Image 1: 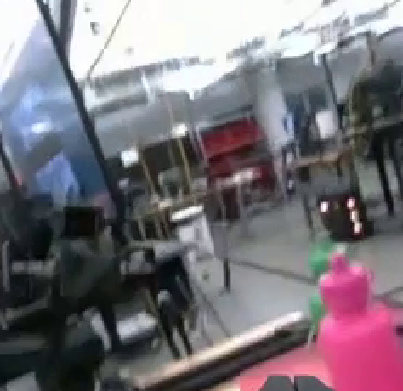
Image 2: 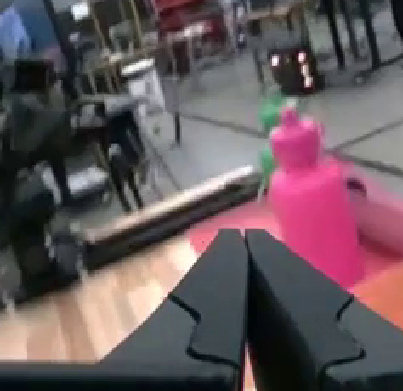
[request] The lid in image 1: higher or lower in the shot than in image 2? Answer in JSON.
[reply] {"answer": "lower"}
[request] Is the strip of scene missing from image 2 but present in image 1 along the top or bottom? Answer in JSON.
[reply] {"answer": "top"}
